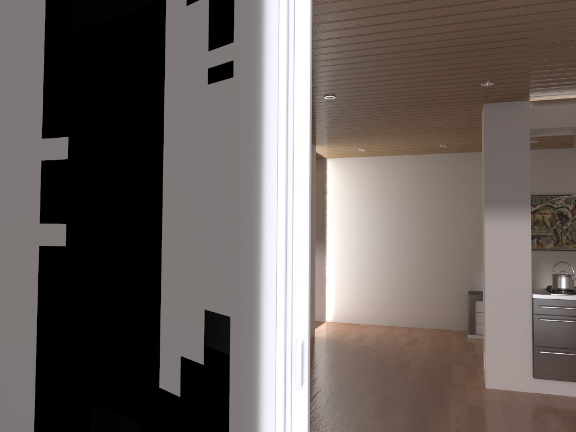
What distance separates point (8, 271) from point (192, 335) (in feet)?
3.01

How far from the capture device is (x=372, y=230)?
26.3 feet

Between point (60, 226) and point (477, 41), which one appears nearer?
point (60, 226)

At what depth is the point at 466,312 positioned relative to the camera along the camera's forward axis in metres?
7.52

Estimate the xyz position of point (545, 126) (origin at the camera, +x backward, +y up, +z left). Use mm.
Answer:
(-4614, 830, -2380)

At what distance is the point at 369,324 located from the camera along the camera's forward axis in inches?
314

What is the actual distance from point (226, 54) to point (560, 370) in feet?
13.8

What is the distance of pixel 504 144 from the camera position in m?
4.72

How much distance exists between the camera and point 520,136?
4.68 m

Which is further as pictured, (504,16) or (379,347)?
(379,347)

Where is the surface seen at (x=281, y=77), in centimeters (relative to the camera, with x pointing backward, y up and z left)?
(-177, 49, 2)

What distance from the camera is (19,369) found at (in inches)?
82.6

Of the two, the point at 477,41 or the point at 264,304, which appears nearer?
the point at 264,304

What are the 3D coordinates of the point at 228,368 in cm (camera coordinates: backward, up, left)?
(-179, -55, 21)

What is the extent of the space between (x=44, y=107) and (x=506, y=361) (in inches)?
172

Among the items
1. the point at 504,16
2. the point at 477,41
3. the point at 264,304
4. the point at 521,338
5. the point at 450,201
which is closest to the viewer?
the point at 264,304

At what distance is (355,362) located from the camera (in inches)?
220

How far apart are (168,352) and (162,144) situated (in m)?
0.79

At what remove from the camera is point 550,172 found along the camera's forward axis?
285 inches

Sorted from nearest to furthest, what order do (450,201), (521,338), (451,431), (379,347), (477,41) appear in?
(477,41) < (451,431) < (521,338) < (379,347) < (450,201)

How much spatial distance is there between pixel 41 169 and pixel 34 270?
1.40ft

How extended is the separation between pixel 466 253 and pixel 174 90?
6.54 metres

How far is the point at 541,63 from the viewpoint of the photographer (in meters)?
3.67
